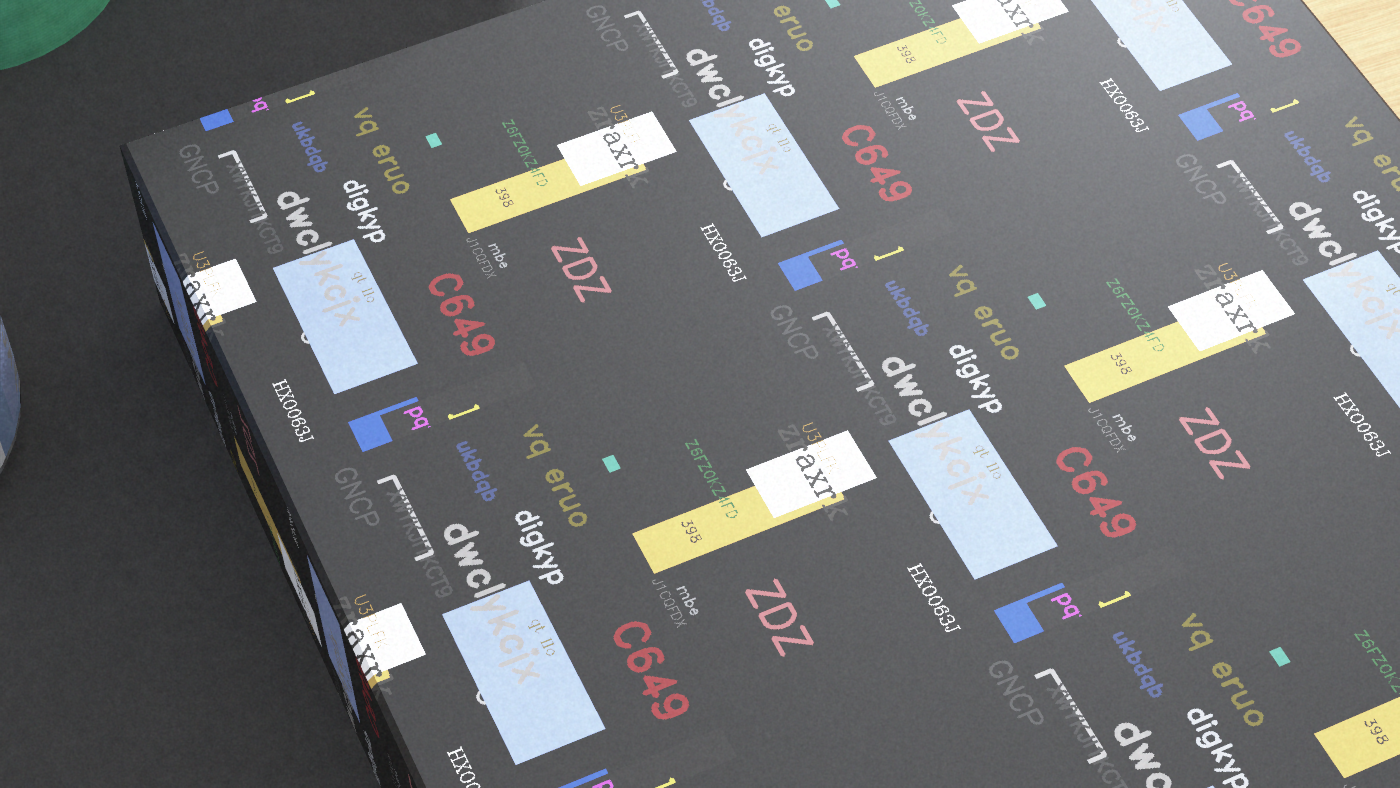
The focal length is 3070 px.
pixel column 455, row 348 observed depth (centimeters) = 37.2
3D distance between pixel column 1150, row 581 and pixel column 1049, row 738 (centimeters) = 2.4
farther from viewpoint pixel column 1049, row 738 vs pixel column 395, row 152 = pixel column 395, row 152
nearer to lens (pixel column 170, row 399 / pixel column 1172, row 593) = pixel column 1172, row 593
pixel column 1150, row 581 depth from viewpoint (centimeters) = 34.9
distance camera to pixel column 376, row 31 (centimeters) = 45.1
